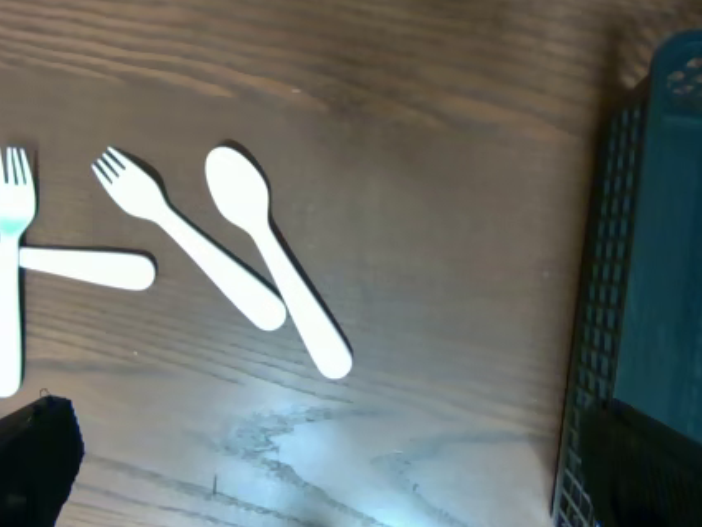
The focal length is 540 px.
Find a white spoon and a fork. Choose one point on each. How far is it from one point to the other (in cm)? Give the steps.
White spoon: at (238, 187), depth ~ 34.0 cm
Fork: at (14, 195), depth ~ 34.9 cm
Difference across the image ~ 14.9 cm
Depth difference = 34.9 - 34.0 = 0.9 cm
Total distance = sqrt(difference across the image**2 + depth difference**2) = sqrt(14.9**2 + 0.9**2) = 14.9 cm
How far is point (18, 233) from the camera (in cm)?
34.8
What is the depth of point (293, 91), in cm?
34.6
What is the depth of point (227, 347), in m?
0.343
